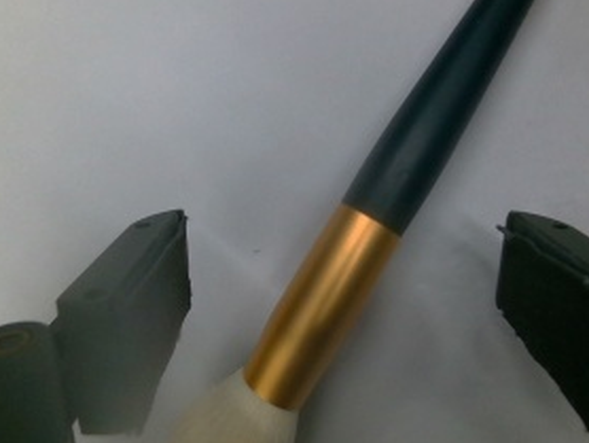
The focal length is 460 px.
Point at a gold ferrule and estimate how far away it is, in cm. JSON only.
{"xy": [320, 308], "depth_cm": 10.6}
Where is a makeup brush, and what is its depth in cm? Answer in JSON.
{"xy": [236, 429], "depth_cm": 10.2}
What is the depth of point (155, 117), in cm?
13.1
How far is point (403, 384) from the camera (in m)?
0.12
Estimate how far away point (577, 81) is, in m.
0.12
